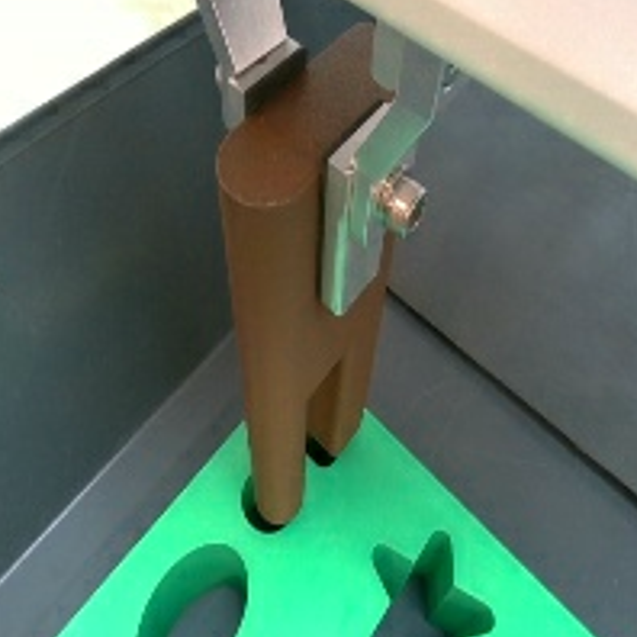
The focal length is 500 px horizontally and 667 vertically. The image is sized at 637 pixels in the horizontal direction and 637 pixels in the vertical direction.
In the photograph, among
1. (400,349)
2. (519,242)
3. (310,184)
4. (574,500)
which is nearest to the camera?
(310,184)

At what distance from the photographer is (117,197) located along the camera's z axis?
0.835 feet

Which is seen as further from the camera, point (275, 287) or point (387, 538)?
point (387, 538)

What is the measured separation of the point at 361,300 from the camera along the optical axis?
0.165 meters

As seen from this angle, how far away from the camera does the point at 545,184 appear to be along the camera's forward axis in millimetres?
320

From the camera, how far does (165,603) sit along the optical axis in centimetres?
22.9

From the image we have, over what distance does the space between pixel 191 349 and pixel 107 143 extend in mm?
114

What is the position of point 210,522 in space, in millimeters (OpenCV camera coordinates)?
(-51, 72, 231)

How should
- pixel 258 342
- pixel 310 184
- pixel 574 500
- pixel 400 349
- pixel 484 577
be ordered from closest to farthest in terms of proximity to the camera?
1. pixel 310 184
2. pixel 258 342
3. pixel 484 577
4. pixel 574 500
5. pixel 400 349

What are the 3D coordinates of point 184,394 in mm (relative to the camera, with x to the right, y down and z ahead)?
(-87, 37, 319)

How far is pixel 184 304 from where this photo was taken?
1.009ft

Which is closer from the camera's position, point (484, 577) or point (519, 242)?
point (484, 577)

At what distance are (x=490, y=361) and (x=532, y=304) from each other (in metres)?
0.037

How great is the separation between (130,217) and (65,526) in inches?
5.39

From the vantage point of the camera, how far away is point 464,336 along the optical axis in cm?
34.4

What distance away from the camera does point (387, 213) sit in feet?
0.372

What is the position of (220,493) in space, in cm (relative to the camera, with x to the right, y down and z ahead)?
(-4.8, 6.4, 23.8)

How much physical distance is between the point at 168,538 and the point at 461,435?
7.37 inches

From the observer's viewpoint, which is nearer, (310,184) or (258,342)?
(310,184)

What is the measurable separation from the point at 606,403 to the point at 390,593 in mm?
158

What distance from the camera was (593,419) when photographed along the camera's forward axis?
31.1 centimetres

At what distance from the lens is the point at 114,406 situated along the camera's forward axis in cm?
28.6

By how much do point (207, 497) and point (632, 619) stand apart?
232 millimetres
